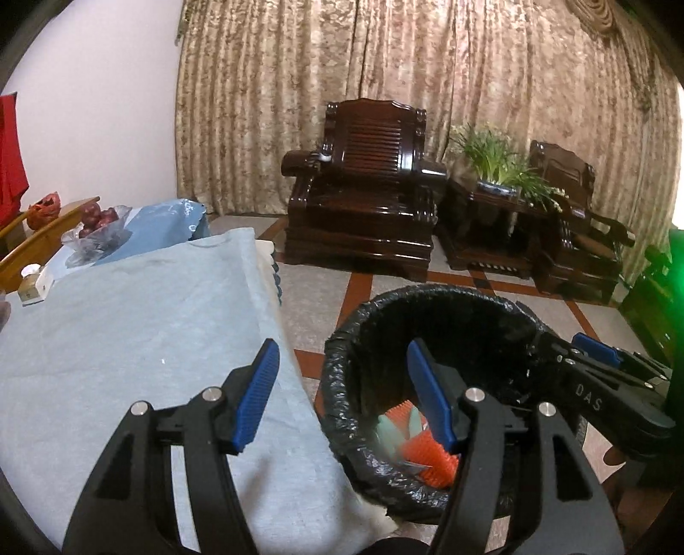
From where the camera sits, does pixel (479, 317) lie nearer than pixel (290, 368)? No.
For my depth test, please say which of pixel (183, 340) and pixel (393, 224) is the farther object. pixel (393, 224)
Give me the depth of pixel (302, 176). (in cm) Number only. 133
